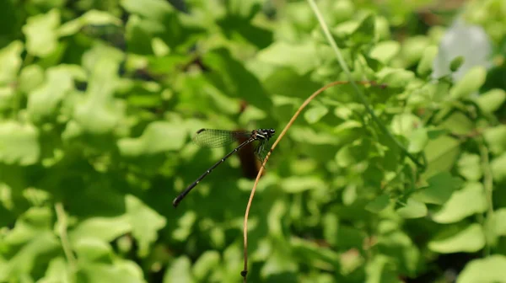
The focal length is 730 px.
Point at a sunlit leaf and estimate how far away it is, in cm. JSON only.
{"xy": [143, 222], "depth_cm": 31.0}
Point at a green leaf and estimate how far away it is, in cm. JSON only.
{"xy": [100, 93], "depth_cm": 31.3}
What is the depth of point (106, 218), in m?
0.310
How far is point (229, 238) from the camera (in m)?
0.353
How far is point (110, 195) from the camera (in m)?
0.310
